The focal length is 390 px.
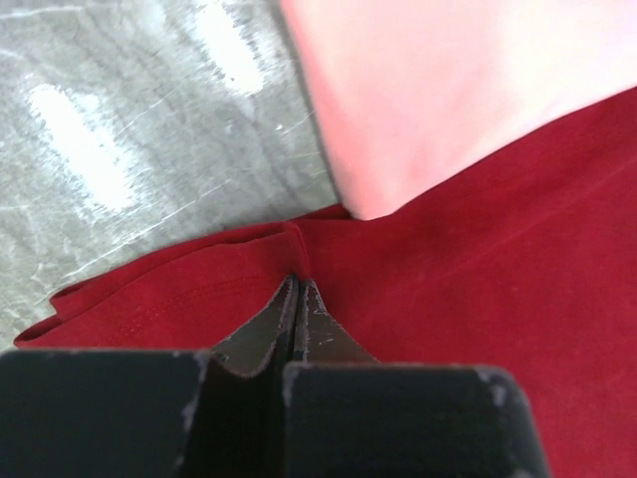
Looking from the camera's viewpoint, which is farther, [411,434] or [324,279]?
[324,279]

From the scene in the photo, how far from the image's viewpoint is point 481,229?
0.623ft

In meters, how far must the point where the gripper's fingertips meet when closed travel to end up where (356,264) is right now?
0.047

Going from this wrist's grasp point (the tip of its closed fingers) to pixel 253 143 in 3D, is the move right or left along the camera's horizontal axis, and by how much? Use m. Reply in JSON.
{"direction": "left", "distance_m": 0.023}

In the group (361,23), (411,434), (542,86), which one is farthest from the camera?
(542,86)

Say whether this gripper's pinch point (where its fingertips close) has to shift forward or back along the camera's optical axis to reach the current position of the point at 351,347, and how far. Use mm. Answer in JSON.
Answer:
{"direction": "back", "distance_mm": 66}

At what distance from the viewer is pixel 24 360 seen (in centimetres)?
3.3

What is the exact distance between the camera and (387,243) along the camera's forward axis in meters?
0.188

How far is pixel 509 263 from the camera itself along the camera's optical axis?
8.48 inches

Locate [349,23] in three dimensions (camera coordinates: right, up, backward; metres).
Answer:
(0.012, 0.079, -0.140)

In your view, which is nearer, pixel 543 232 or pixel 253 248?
pixel 253 248

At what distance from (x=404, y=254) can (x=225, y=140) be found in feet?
0.324

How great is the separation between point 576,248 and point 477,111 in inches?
4.61

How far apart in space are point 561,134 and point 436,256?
0.082 metres

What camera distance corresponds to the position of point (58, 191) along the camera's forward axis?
0.167m

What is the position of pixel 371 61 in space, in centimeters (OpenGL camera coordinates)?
(2.1, 6.8, -14.5)

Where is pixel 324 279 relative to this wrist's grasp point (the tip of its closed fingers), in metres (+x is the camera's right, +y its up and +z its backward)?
(0.010, -0.001, -0.039)

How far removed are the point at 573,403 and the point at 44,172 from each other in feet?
1.100

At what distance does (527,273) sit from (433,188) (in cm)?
8.5

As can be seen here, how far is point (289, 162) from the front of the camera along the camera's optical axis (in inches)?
7.14

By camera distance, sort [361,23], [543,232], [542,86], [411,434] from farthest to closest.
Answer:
[543,232], [542,86], [361,23], [411,434]

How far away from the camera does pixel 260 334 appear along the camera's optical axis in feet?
0.294

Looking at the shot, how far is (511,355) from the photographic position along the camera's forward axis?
236 millimetres

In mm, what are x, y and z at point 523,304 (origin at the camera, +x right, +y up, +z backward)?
(120, -37, -226)

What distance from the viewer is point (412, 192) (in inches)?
6.45

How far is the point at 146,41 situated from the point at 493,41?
0.139 metres
